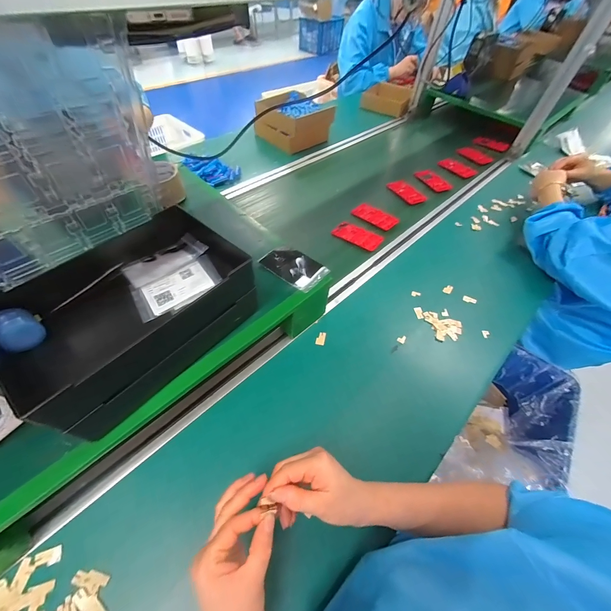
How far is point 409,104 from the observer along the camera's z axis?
3.723 feet

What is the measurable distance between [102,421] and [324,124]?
1010 millimetres

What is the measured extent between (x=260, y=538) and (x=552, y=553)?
0.225 meters

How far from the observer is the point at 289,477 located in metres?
0.285

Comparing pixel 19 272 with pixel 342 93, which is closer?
pixel 19 272

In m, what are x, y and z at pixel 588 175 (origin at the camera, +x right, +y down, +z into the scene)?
(0.748, -0.344, 0.737)

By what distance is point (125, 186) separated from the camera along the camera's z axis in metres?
0.326

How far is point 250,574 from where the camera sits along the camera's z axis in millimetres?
243

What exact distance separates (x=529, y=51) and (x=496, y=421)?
63.52 inches

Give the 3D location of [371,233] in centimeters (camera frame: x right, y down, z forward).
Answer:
(16.8, -18.3, 71.1)

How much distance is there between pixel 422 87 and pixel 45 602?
160.3 centimetres

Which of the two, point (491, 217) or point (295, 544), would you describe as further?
point (491, 217)

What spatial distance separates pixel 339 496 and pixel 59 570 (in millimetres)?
349

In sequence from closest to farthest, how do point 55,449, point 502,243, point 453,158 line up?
1. point 55,449
2. point 502,243
3. point 453,158

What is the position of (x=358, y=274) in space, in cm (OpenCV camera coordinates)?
(12.0, -6.9, 62.4)

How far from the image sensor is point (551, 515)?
27.7 cm

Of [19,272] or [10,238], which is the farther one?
[19,272]

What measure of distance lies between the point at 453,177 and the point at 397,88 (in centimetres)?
50.9

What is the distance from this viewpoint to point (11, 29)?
0.679 feet

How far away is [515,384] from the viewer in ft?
2.395

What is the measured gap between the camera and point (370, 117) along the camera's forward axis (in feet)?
3.963

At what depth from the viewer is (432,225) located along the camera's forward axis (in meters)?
0.742

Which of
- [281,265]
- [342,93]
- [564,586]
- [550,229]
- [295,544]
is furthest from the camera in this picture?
[342,93]
